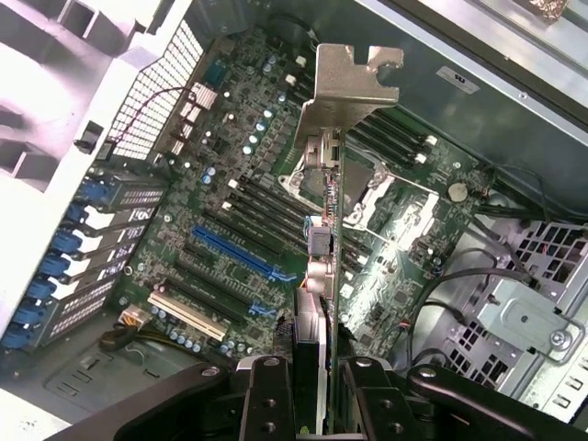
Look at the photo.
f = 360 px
(1) which is deeper the point at (291, 27) or the point at (113, 68)
Solution: The point at (291, 27)
(2) which is deeper the point at (240, 351) or the point at (540, 117)
Solution: The point at (240, 351)
(3) Range to the point at (41, 173)?
Solution: 0.369m
(4) depth of the point at (243, 338)
Solution: 0.379m
(5) Let me know the depth of the point at (488, 183).
Solution: 0.366m
